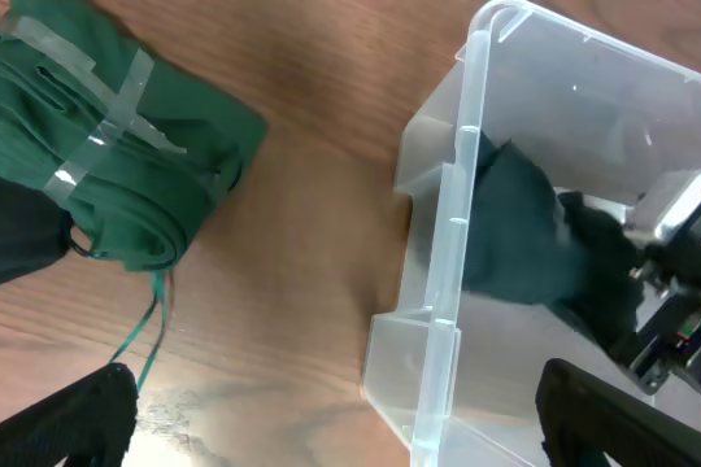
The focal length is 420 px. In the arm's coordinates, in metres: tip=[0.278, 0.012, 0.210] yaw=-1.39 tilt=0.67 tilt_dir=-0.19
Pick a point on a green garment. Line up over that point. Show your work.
Green garment: at (3, 104)
Going straight down, the gripper lands at: (242, 327)
Gap right in the picture ~ -0.132 m
Gap up in the picture ~ 0.117 m
Picture right, in the arm's axes = (cos(yaw), sin(yaw)) = (cos(-1.39), sin(-1.39)) = (0.180, -0.984)
Picture up, in the arm's axes = (-sin(yaw), cos(yaw)) = (0.984, 0.180)
Move = gap right * picture right + gap up * picture up = -0.132 * (0.180, -0.984) + 0.117 * (0.984, 0.180) = (0.091, 0.151) m
Goal = tip + move = (0.278, 0.012) + (0.091, 0.151) = (0.369, 0.163) m
Distance to move = sqrt(0.091**2 + 0.151**2) = 0.176 m
Lined up before the move (within 0.02 m)? 0.176 >= 0.02, so no
